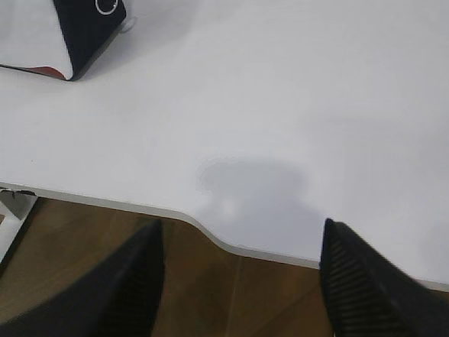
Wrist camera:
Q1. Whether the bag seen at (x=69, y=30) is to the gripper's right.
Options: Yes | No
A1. No

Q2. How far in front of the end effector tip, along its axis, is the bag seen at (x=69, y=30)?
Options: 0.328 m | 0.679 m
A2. 0.328 m

